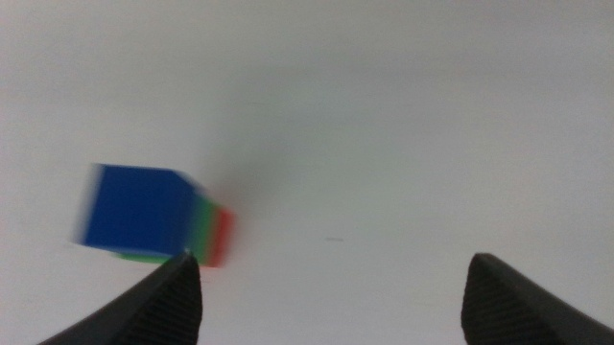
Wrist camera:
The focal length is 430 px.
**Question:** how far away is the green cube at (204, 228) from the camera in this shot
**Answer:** It's about 33.5 cm away.

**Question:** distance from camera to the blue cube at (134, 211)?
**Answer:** 26.3 cm, roughly.

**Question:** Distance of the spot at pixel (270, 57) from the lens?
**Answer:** 44.7 cm or so.

